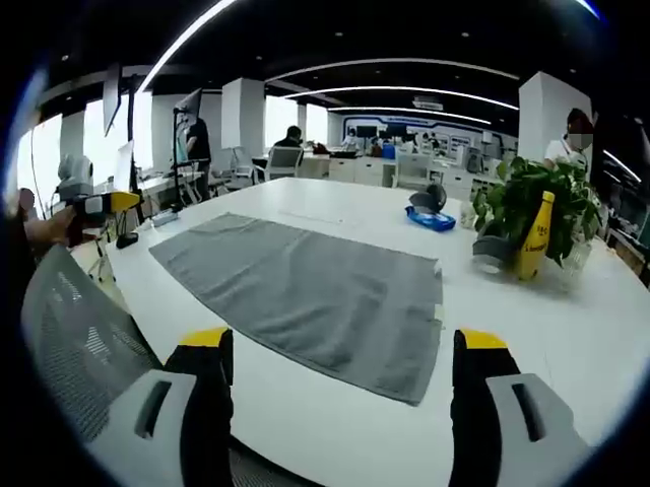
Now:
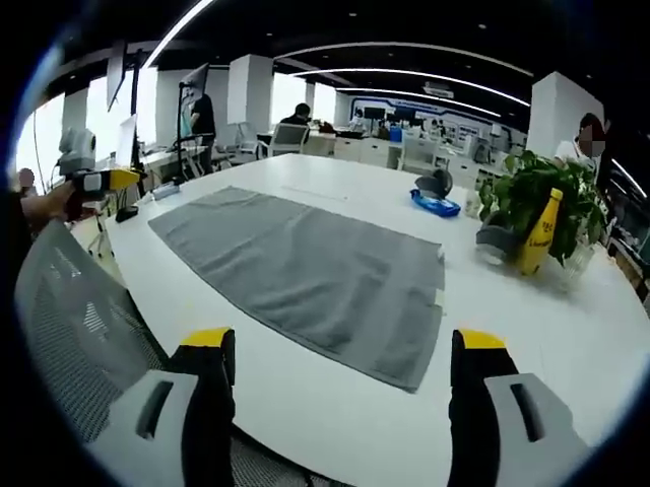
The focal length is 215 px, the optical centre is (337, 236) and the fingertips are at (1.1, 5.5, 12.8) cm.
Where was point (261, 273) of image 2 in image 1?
[260, 300]
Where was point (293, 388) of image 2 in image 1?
[296, 406]
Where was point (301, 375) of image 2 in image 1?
[304, 394]
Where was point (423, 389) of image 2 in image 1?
[425, 402]
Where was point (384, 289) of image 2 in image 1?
[382, 309]
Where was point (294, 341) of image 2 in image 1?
[296, 362]
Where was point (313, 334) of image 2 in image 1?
[314, 355]
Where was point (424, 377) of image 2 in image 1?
[426, 392]
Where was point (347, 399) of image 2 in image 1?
[350, 415]
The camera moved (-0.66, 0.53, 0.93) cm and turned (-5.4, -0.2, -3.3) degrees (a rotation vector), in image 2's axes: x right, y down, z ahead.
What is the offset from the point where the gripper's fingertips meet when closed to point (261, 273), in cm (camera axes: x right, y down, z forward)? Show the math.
In image 1: (260, 300)
Lens distortion: small
Without the rotation = (260, 300) rotated by (5.4, 0.2, 3.3) degrees = (260, 274)
Parallax in x = 260 - 261 = -1 px, too small to triangulate
Depth ≈ 32.0 cm
Right of the camera ≈ -11.9 cm
Down from the camera ≈ 5.9 cm
From the fingertips = (right, down, depth) - fingertips = (-11.9, 5.9, 32.0) - (1.1, 5.5, 12.8) = (-13.0, 0.4, 19.2) cm
Is that point where the fingertips would close? no
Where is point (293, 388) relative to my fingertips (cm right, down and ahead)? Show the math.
In image 1: (296, 406)
Lens distortion: too large to triangulate
Depth ≈ 17.5 cm
Right of the camera ≈ -4.5 cm
Down from the camera ≈ 15.5 cm
From the fingertips = (right, down, depth) - fingertips = (-4.5, 15.5, 17.5) - (1.1, 5.5, 12.8) = (-5.6, 10.0, 4.7) cm
Is that point where the fingertips would close? no
